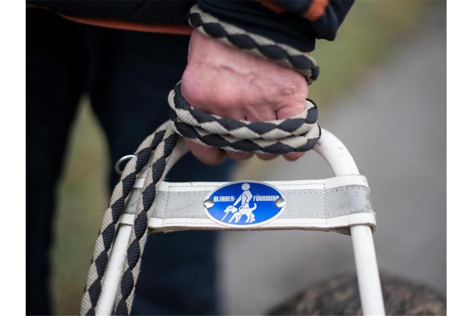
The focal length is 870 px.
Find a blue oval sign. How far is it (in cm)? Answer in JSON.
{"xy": [244, 203], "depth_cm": 63.1}
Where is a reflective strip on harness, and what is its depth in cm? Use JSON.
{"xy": [296, 214], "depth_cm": 61.8}
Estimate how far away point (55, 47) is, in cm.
83.7
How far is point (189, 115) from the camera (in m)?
0.632
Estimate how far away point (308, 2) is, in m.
0.613
